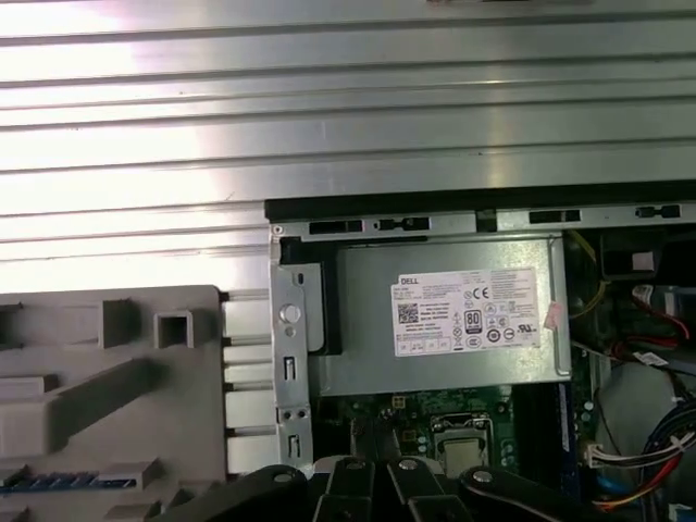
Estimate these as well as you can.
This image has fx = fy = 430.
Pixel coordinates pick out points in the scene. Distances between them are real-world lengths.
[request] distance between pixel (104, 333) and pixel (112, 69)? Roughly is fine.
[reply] Just about 24 cm.
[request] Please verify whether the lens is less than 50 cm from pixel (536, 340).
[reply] yes
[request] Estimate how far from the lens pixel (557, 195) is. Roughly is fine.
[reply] About 22 cm.
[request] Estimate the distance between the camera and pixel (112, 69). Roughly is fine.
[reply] Pixel (112, 69) sits about 38 cm away.
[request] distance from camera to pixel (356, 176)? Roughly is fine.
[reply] The camera is 38 cm from pixel (356, 176).
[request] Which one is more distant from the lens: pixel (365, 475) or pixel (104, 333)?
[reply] Pixel (104, 333) is deeper.
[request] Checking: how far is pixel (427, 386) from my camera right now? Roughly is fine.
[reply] Somewhere near 23 cm.
